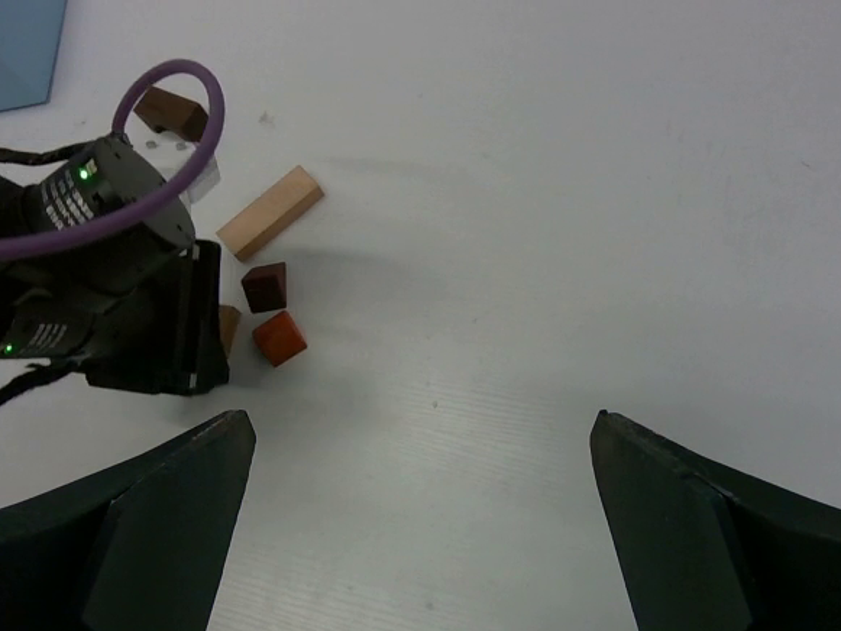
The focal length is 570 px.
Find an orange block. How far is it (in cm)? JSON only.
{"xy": [280, 337], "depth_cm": 42.2}
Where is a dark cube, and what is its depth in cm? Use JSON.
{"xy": [265, 287], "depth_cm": 43.6}
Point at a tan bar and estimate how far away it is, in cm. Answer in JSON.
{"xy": [271, 213], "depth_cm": 45.6}
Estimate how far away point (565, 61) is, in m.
0.47
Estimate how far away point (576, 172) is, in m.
0.44
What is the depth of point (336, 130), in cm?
48.8
